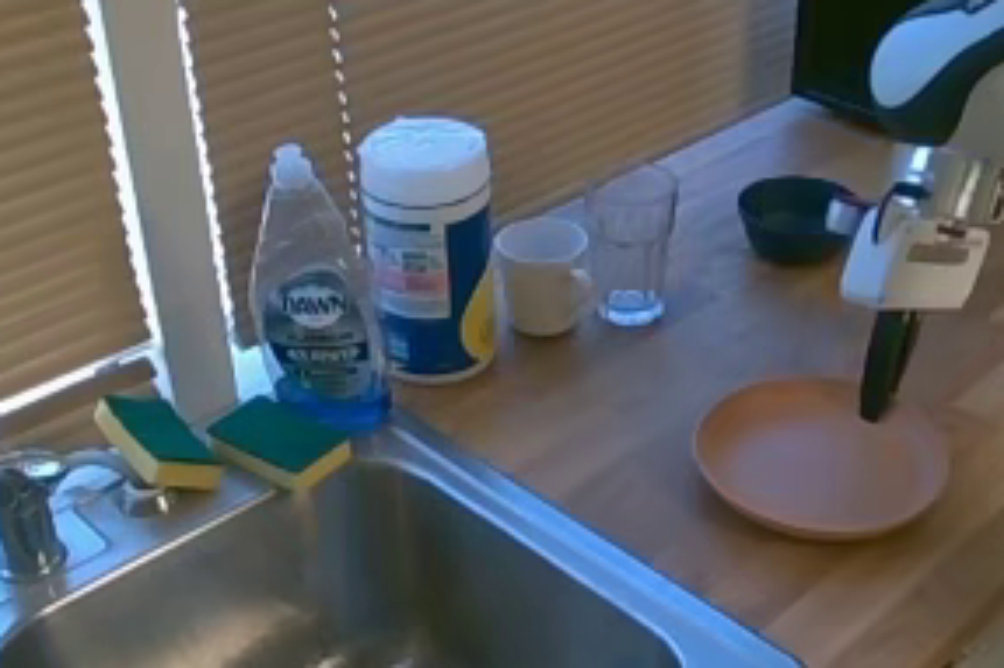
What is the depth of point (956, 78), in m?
0.934
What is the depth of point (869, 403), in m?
1.144
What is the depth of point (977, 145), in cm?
98.6
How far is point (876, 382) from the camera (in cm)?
113.7
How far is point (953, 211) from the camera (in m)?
1.079
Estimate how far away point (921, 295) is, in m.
1.110
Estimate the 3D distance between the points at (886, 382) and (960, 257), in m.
0.127
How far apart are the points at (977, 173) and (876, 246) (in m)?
0.107
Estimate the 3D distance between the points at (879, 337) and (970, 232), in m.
0.114
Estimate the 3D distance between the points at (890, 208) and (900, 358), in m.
0.147
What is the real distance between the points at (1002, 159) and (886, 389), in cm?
22.1
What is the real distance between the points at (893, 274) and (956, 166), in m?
0.100
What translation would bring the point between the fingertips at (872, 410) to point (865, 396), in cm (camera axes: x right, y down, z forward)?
-0.7, -1.2, -0.6
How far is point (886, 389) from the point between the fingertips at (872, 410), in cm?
2.8
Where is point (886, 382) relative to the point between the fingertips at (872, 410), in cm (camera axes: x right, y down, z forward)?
0.6, -2.4, -2.0
